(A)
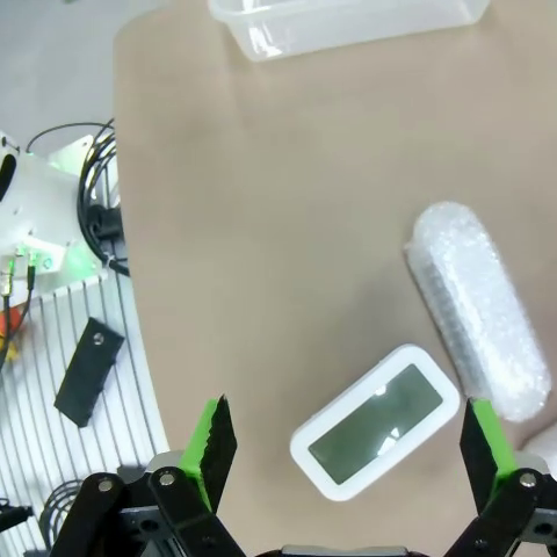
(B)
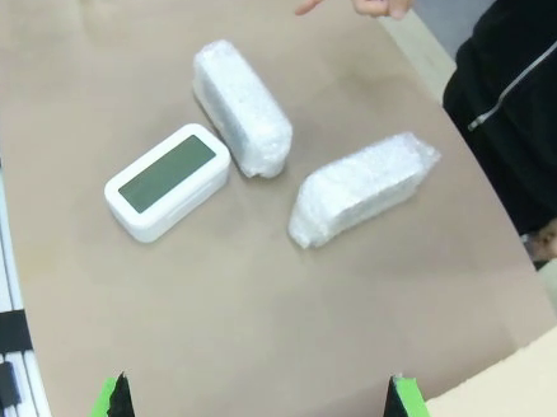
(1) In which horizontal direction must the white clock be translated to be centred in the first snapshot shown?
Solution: left
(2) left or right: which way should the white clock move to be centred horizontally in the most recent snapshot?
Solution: right
